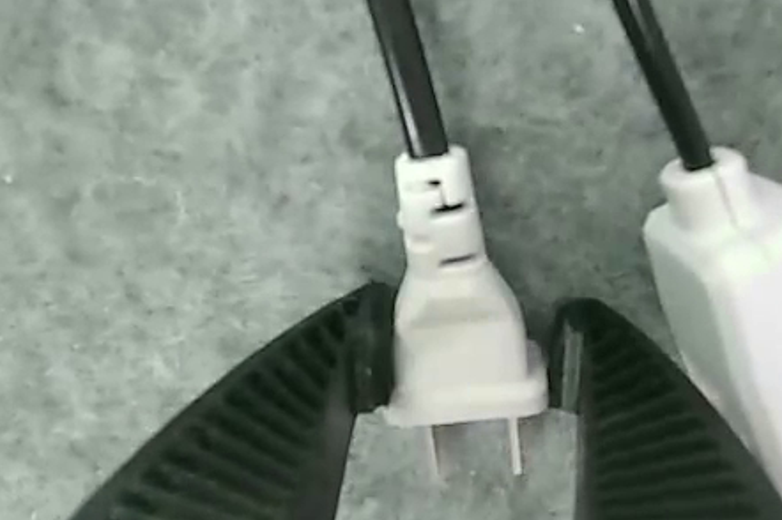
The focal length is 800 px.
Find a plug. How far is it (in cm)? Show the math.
Pixel: (467, 365)
Opposite edges: (466, 152), (466, 421)
Size in the image = 421 - 152 = 269 px
Physical size ≈ 3.9 cm
Distance = focal length × physical size / size in the image = 800 × 3.9 / 269 = 11.6 cm
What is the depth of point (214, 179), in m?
0.115
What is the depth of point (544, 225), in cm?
11.7
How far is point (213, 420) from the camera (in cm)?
9.5
